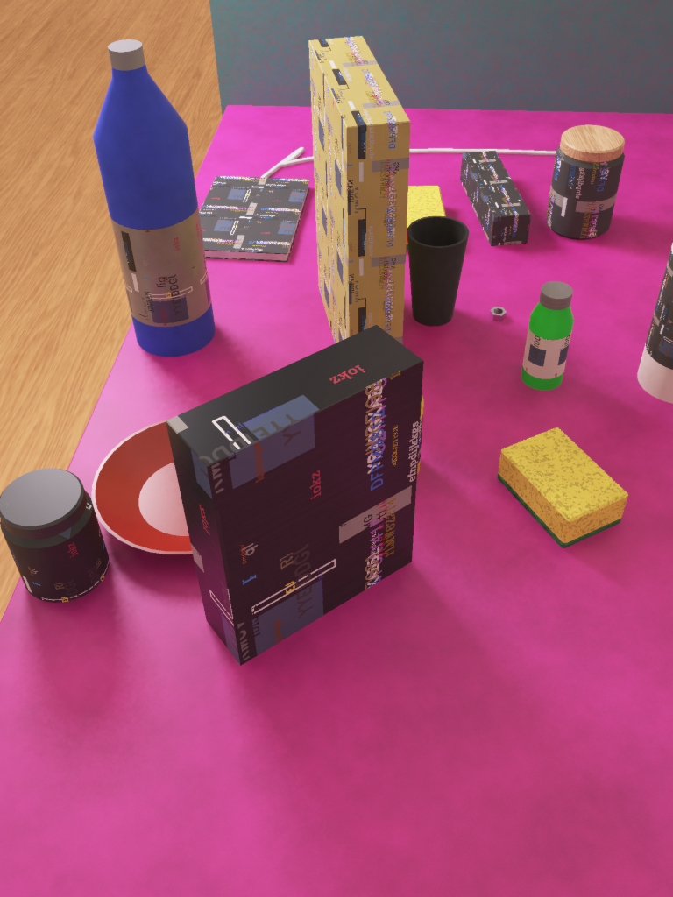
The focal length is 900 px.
How much is the distance from the bottle @ [549, 337] to the box @ [358, 187] in centimetres? Number only.
24.6
Which one is closer up, the box @ [358, 187] or the nut @ [498, 314]?
box
The spot at [323, 120] or the spot at [596, 288], which one's closer?
spot at [323, 120]
